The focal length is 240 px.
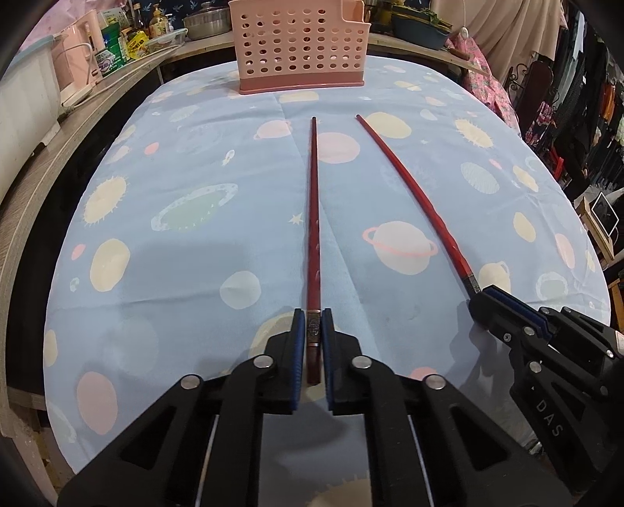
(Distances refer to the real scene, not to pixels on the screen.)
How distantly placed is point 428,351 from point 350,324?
49mm

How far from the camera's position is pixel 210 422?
0.06 metres

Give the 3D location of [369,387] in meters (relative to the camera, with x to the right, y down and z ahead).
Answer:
(0.018, 0.043, 0.067)

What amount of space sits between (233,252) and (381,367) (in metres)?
0.11

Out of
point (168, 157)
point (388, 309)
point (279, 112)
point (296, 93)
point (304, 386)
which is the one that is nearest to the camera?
point (304, 386)

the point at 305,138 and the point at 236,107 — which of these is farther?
the point at 236,107

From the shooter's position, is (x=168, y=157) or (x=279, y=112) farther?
(x=279, y=112)

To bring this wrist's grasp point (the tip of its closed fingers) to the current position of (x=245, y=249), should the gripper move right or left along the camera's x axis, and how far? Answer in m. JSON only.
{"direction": "left", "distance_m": 0.043}

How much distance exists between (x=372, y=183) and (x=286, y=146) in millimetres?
85

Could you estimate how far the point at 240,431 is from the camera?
0.05 m

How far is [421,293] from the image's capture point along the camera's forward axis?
136 millimetres

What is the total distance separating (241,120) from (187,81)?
0.892 ft

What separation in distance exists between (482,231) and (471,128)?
0.20 metres

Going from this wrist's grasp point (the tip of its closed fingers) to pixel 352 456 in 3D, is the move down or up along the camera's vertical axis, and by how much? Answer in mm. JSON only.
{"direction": "down", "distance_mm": 71}

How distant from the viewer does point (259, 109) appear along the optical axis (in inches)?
9.48

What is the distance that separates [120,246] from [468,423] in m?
0.23

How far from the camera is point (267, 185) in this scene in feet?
0.58

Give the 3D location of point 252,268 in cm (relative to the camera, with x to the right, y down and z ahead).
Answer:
(-3.7, 0.9, 14.3)

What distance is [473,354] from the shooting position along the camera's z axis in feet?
0.38

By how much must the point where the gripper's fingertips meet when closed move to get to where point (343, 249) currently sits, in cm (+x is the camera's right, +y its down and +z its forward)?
(2.0, -3.7, 2.0)

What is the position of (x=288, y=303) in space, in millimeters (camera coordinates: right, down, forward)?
(-13, 29, 133)

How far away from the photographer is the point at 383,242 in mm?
154

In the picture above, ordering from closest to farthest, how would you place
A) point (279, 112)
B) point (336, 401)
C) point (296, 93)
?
point (336, 401) → point (279, 112) → point (296, 93)

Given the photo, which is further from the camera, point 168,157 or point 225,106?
point 225,106

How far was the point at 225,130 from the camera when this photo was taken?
218 millimetres

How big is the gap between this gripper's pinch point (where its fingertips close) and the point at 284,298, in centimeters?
1.8

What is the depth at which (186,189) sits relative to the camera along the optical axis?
6.91 inches
